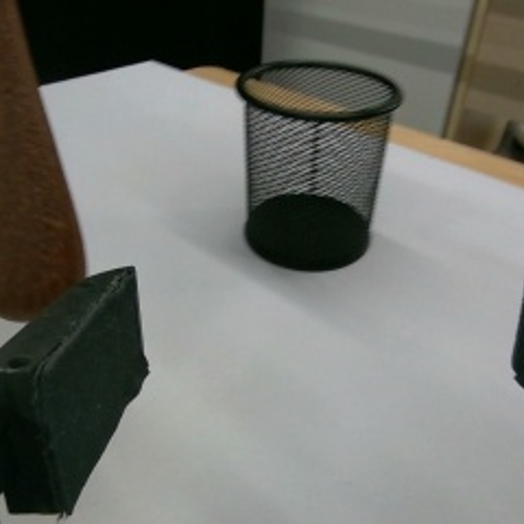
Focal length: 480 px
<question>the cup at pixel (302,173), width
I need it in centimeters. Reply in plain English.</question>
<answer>Roughly 7.4 cm.</answer>
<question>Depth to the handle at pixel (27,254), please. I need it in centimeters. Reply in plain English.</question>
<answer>12.5 cm, roughly.</answer>
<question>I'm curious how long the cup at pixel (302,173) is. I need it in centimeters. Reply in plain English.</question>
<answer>Best guess, 12.6 cm.</answer>
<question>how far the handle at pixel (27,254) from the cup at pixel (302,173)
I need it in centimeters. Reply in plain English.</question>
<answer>Best guess: 15.0 cm.</answer>
